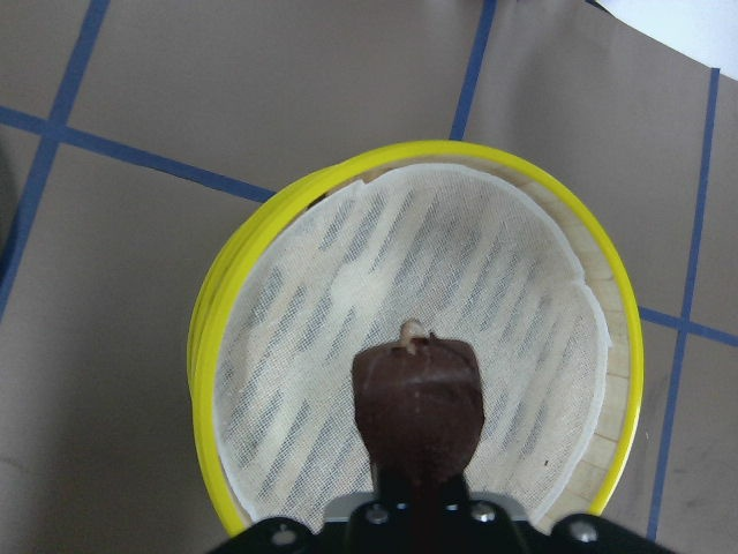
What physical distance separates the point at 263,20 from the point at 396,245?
192 mm

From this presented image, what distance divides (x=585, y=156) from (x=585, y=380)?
0.207 metres

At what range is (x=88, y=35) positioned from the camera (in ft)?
1.037

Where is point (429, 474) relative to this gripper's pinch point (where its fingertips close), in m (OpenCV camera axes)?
(0.002, -0.009, -0.027)

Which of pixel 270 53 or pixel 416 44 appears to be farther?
pixel 416 44

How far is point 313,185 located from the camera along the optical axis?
23.3 cm

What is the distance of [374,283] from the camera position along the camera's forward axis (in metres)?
0.267

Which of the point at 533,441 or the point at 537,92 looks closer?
the point at 533,441

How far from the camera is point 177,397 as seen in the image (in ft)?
1.047

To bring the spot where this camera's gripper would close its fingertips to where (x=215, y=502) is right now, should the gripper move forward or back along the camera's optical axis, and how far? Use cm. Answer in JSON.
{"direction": "forward", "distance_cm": 5.2}

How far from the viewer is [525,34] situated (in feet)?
1.361

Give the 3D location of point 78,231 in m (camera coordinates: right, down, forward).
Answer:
(-0.171, -0.026, 0.308)

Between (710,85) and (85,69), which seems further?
(710,85)

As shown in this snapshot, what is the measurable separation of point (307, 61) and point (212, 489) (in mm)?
272

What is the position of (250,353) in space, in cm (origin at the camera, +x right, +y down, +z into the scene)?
(-5.6, 3.6, 24.4)

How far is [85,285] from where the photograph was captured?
30.7 centimetres

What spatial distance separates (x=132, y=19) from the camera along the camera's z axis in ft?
1.065

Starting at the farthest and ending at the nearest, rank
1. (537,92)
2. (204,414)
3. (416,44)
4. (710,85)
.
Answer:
(710,85) > (537,92) > (416,44) > (204,414)

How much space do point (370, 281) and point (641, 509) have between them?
0.322 metres

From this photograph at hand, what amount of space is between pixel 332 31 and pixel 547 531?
33.5 centimetres

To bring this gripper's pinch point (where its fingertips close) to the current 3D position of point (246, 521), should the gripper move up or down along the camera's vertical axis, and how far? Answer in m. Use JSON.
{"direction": "down", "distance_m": 0.044}

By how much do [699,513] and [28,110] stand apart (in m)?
0.568

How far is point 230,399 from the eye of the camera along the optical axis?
238 mm

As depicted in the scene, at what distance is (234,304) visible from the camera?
22.7 cm

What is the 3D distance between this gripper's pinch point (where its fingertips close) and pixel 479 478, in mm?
140

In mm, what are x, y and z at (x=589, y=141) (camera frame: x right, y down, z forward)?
(173, -108, 429)

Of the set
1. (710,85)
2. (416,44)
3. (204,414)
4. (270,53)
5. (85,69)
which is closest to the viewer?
(204,414)
